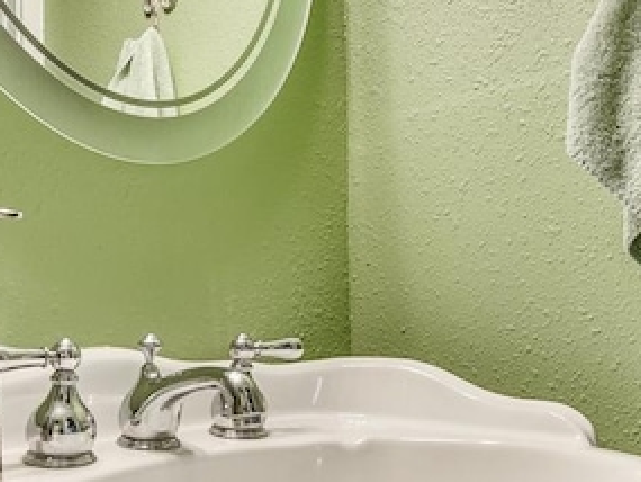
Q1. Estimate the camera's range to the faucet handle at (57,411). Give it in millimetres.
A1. Estimated at 719mm.

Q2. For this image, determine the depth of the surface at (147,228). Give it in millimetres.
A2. Around 892mm.

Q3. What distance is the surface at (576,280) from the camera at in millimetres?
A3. Somewhere near 902mm.

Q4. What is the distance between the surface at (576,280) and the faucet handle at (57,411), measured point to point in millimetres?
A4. That's roughly 477mm.

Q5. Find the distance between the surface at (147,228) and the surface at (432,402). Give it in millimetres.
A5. 304mm

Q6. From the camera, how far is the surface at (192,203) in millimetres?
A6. 933mm or so.

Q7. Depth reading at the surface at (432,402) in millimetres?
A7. I'd say 921mm.

